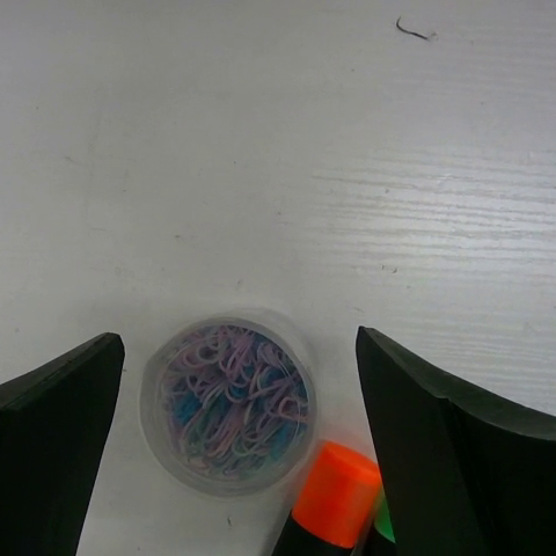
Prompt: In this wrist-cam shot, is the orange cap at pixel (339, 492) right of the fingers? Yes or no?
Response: Yes

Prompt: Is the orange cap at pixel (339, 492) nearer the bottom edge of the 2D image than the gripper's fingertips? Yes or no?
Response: Yes

